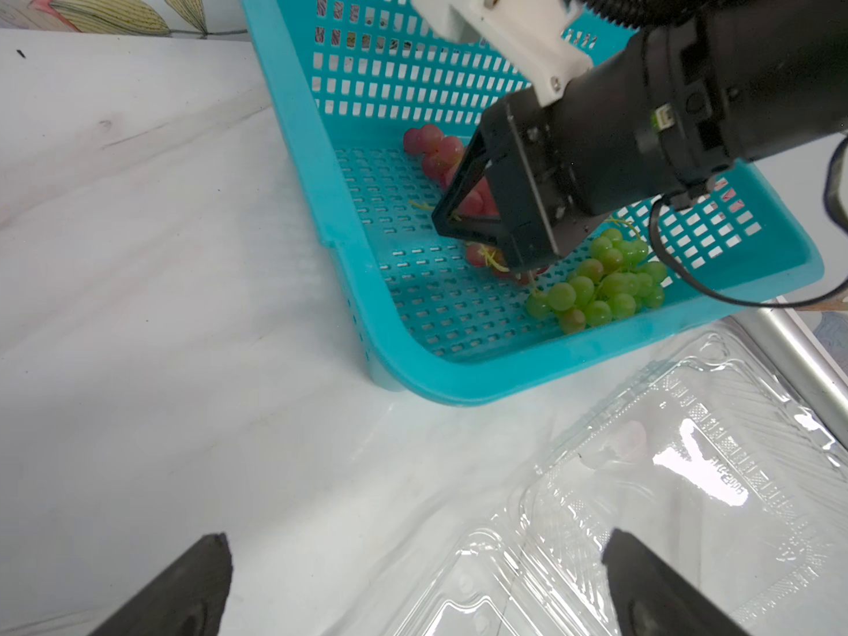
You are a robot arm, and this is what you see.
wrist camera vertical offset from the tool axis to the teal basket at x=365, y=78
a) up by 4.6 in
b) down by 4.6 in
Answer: a)
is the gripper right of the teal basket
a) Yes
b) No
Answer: a)
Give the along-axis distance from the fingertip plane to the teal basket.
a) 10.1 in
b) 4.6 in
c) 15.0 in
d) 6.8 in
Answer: a)
